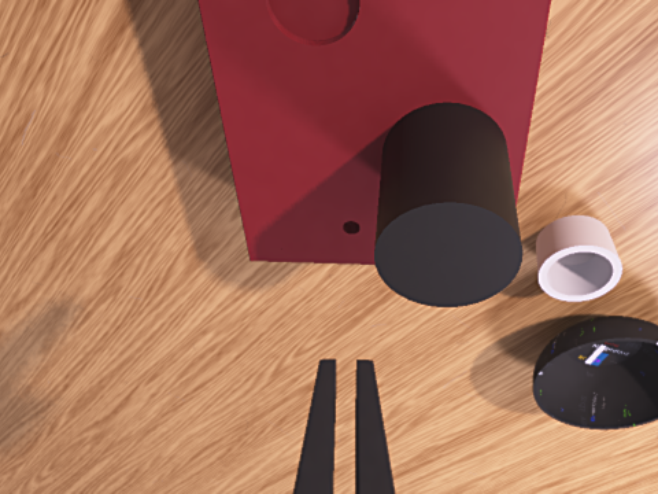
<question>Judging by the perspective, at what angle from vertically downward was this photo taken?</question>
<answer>Approximately 44°</answer>
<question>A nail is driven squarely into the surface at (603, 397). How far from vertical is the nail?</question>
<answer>Approximately 55°</answer>
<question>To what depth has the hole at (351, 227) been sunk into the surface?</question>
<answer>Approximately 0.006 metres</answer>
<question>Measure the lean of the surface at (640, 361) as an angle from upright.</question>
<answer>Approximately 54°</answer>
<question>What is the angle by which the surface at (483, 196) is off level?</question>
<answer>Approximately 90°</answer>
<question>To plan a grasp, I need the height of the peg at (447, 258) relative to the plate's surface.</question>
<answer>Approximately 0.058 metres</answer>
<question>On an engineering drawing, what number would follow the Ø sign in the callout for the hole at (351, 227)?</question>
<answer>Approximately 0.008 metres</answer>
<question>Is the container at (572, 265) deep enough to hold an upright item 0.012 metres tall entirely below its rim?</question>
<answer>Yes</answer>
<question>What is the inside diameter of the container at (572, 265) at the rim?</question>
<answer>Approximately 0.031 metres</answer>
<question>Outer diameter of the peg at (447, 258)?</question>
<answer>Approximately 0.049 metres</answer>
